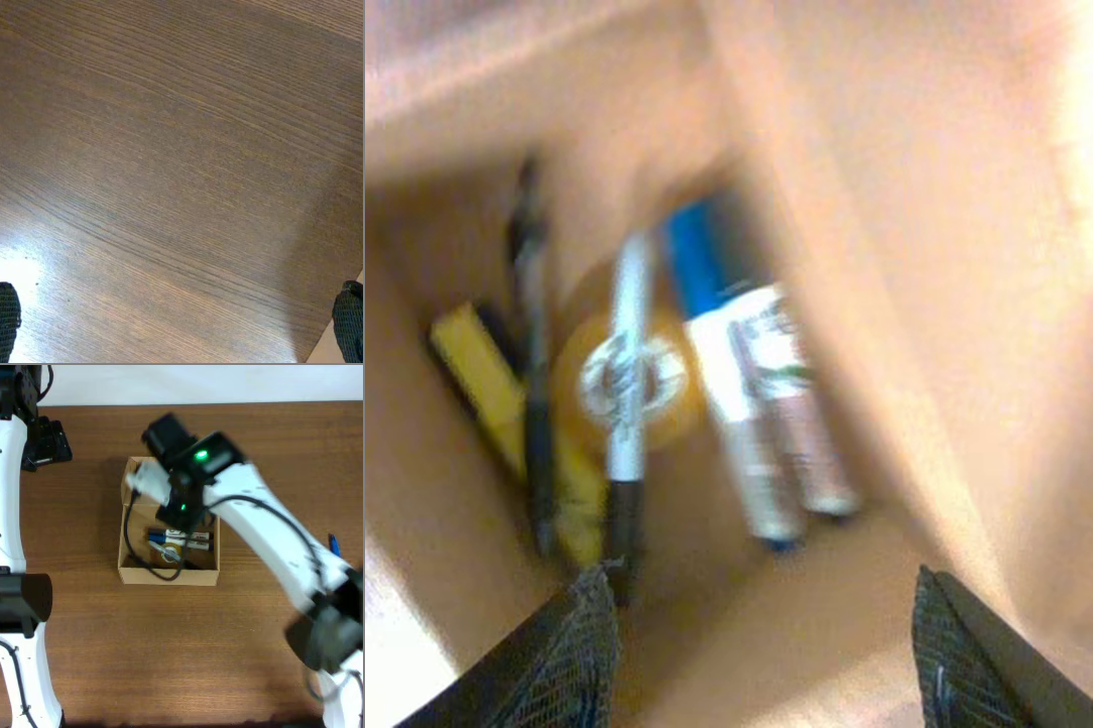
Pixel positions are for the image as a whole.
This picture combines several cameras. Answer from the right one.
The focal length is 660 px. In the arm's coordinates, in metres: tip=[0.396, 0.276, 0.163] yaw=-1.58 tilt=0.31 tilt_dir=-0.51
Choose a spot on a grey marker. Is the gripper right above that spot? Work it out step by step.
Grey marker: pixel (804, 437)
Going straight down, the gripper lands at: (706, 389)
Offset right in the picture ~ 0.040 m
Offset up in the picture ~ -0.023 m
Picture right, in the arm's axes = (cos(yaw), sin(yaw)) = (cos(-1.58), sin(-1.58)) = (-0.009, -1.000)
Picture up, in the arm's axes = (-sin(yaw), cos(yaw)) = (1.000, -0.009)
Move = offset right * picture right + offset up * picture up = 0.040 * (-0.009, -1.000) + (-0.023) * (1.000, -0.009) = (-0.023, -0.040) m
Goal = tip + move = (0.396, 0.276) + (-0.023, -0.040) = (0.373, 0.236) m
Length of the move = sqrt((-0.023)**2 + (-0.040)**2) = 0.046 m
Lined up (within 0.02 m)? 0.046 >= 0.02, so no
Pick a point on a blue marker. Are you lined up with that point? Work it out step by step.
Blue marker: pixel (721, 349)
Going straight down, the gripper lands at: (706, 389)
Offset right in the picture ~ 0.006 m
Offset up in the picture ~ 0.016 m
Picture right, in the arm's axes = (cos(yaw), sin(yaw)) = (cos(-1.58), sin(-1.58)) = (-0.009, -1.000)
Picture up, in the arm's axes = (-sin(yaw), cos(yaw)) = (1.000, -0.009)
Move = offset right * picture right + offset up * picture up = 0.006 * (-0.009, -1.000) + 0.016 * (1.000, -0.009) = (0.016, -0.006) m
Goal = tip + move = (0.396, 0.276) + (0.016, -0.006) = (0.412, 0.270) m
Length of the move = sqrt(0.016**2 + (-0.006)**2) = 0.017 m
Lined up (within 0.02 m)? 0.017 < 0.02, so yes
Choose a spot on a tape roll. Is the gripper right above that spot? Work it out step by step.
Tape roll: pixel (665, 377)
Going straight down, the gripper lands at: (706, 389)
Offset right in the picture ~ -0.016 m
Offset up in the picture ~ 0.006 m
Picture right, in the arm's axes = (cos(yaw), sin(yaw)) = (cos(-1.58), sin(-1.58)) = (-0.009, -1.000)
Picture up, in the arm's axes = (-sin(yaw), cos(yaw)) = (1.000, -0.009)
Move = offset right * picture right + offset up * picture up = -0.016 * (-0.009, -1.000) + 0.006 * (1.000, -0.009) = (0.006, 0.016) m
Goal = tip + move = (0.396, 0.276) + (0.006, 0.016) = (0.402, 0.292) m
Length of the move = sqrt(0.006**2 + 0.016**2) = 0.017 m
Lined up (within 0.02 m)? 0.017 < 0.02, so yes
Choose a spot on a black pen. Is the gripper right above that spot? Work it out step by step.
Black pen: pixel (531, 346)
Going straight down, the gripper lands at: (706, 389)
Offset right in the picture ~ -0.063 m
Offset up in the picture ~ 0.017 m
Picture right, in the arm's axes = (cos(yaw), sin(yaw)) = (cos(-1.58), sin(-1.58)) = (-0.009, -1.000)
Picture up, in the arm's axes = (-sin(yaw), cos(yaw)) = (1.000, -0.009)
Move = offset right * picture right + offset up * picture up = -0.063 * (-0.009, -1.000) + 0.017 * (1.000, -0.009) = (0.018, 0.063) m
Goal = tip + move = (0.396, 0.276) + (0.018, 0.063) = (0.414, 0.339) m
Length of the move = sqrt(0.018**2 + 0.063**2) = 0.066 m
Lined up (within 0.02 m)? 0.066 >= 0.02, so no
